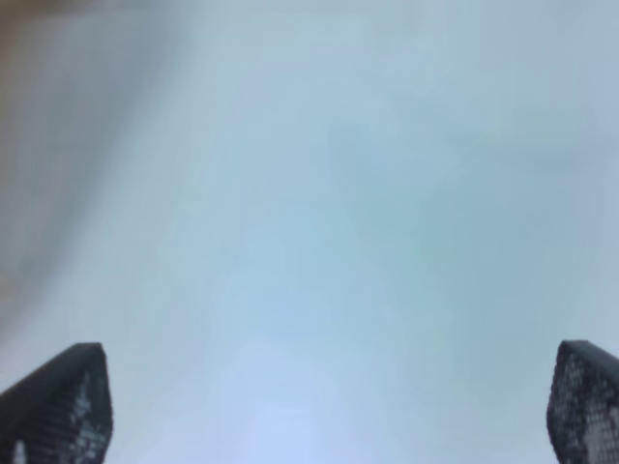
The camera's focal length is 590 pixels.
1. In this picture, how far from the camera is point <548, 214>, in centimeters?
Roughly 28.0cm from the viewpoint.
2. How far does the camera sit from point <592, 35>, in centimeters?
Roughly 27.8cm from the viewpoint.
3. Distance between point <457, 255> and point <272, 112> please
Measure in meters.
About 0.112m.
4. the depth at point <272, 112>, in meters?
Depth: 0.282m.
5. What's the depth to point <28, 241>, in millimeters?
286mm from the camera.
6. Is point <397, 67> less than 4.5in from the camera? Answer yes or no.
No
